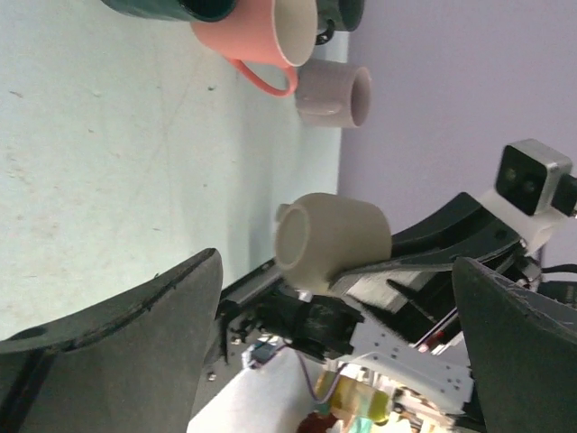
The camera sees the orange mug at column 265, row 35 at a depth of 33.5 cm.
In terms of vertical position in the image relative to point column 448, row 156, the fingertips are further down.
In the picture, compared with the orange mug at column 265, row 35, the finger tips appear lower.
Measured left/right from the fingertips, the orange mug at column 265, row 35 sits 6.5 cm to the left.
